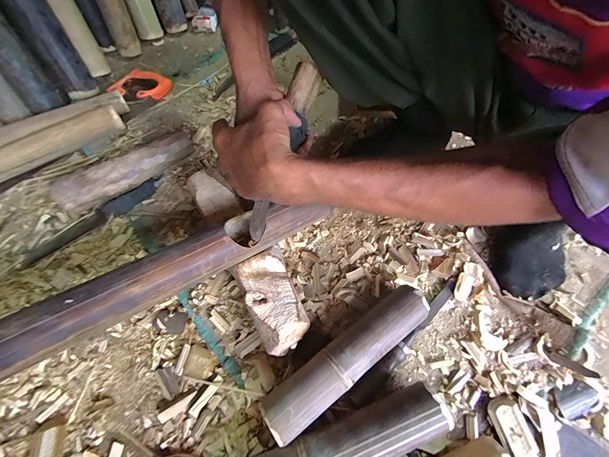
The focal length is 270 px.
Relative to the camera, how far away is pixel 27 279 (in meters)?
0.461

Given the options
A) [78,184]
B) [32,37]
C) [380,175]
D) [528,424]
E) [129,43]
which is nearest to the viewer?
[380,175]

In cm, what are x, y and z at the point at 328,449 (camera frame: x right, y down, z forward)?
(2.7, 24.9, 30.9)

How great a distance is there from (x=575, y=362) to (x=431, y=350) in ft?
0.629

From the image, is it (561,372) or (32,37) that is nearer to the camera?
(561,372)

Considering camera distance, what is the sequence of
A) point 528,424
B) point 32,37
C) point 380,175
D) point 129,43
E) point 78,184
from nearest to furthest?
1. point 380,175
2. point 528,424
3. point 78,184
4. point 32,37
5. point 129,43

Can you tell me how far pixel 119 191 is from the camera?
1.702 ft

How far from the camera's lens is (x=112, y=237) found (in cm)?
50.6

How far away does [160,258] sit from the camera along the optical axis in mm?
357

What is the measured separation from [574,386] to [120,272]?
631 mm

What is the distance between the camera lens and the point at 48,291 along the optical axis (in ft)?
1.492

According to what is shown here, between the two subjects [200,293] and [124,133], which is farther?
[124,133]

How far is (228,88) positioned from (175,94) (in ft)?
0.424

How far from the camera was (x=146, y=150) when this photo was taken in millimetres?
518

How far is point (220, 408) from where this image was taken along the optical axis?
0.380m

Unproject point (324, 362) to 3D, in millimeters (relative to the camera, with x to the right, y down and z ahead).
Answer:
(25, 170, 349)

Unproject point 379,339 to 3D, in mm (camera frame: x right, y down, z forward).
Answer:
(100, 148, 366)

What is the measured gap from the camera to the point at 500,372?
1.288ft

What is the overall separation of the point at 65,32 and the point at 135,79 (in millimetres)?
146

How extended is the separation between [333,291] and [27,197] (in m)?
0.620

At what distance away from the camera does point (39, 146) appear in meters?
0.523

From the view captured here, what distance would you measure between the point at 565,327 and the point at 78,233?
81.0cm

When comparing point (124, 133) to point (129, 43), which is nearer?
point (124, 133)
